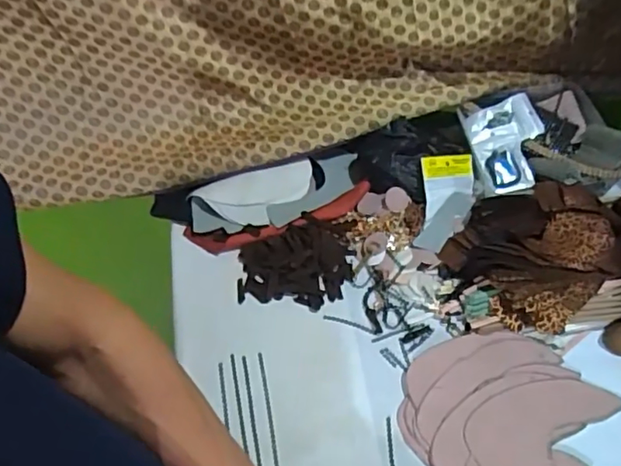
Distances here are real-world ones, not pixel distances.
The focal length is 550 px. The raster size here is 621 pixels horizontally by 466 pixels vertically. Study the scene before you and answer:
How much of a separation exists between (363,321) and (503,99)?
0.407m

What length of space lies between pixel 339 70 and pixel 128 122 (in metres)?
0.335

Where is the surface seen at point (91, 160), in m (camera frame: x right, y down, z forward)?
(-0.327, -0.109, 0.838)

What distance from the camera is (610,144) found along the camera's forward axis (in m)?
0.754

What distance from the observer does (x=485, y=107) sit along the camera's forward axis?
2.753 ft

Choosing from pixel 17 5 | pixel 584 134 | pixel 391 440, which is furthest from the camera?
pixel 584 134

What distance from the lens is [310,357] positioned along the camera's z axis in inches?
27.08

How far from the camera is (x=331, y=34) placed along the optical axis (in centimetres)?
78.9

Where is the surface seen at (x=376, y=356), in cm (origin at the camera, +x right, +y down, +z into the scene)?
(8.1, 15.3, 68.2)

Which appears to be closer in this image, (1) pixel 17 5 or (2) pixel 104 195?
(1) pixel 17 5

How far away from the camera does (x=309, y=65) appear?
846 mm

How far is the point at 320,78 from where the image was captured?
87.4 cm

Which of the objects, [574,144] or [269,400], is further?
[574,144]

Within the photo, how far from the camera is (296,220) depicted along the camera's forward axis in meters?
0.782

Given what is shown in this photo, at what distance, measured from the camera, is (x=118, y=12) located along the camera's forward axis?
730 millimetres

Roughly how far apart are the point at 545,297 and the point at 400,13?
43.5 centimetres

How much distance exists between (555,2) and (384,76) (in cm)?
26.8

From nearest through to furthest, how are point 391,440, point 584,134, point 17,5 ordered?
point 391,440 < point 17,5 < point 584,134

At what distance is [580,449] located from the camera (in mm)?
596

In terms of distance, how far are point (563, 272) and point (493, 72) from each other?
39.7 cm

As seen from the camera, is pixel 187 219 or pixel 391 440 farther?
pixel 187 219

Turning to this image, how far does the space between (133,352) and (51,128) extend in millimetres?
580

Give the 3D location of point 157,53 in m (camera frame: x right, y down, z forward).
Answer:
(-0.215, -0.252, 0.787)
